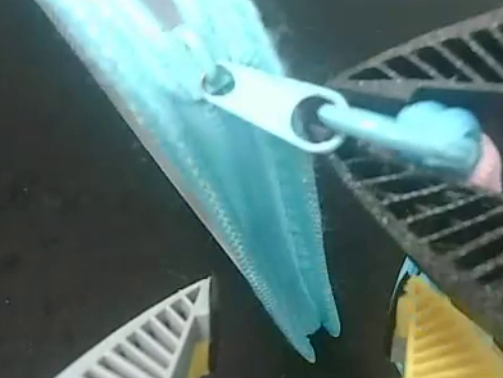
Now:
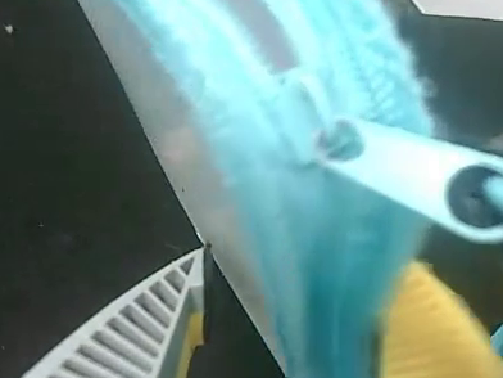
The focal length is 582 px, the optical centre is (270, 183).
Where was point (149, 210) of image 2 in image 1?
[117, 144]
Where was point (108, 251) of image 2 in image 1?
[83, 187]
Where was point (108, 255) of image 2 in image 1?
[84, 190]
